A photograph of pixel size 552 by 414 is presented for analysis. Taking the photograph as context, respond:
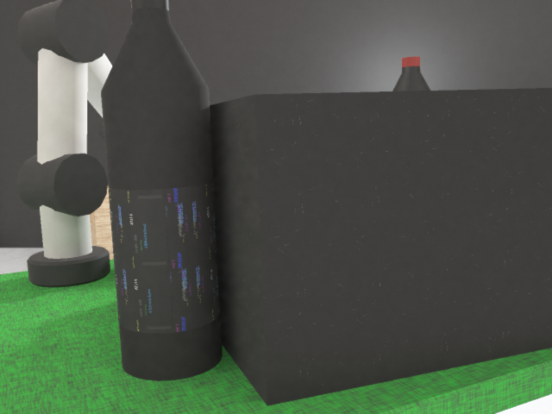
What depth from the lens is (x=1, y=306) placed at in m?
0.632

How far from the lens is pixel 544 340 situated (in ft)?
1.563

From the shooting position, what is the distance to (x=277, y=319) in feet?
1.257

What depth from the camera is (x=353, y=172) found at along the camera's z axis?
1.283ft

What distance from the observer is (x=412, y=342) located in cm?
42.7

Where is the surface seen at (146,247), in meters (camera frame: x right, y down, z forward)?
(-0.101, 0.031, 0.415)

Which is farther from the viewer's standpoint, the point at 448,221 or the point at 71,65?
the point at 71,65

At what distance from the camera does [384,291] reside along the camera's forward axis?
412mm

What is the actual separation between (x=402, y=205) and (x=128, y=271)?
0.714 ft

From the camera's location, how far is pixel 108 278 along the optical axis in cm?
74.8

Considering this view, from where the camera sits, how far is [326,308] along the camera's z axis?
396 mm

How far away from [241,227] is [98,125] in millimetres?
712

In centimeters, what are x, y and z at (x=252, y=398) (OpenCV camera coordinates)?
(-1.8, 14.2, 40.1)

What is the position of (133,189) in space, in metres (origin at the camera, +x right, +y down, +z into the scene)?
(-0.110, -0.014, 0.410)

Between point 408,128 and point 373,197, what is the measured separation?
0.185 ft

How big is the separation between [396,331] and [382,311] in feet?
0.070

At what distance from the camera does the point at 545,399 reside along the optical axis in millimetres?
1734

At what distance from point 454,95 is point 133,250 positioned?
0.273m

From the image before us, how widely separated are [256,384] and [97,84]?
0.581 metres
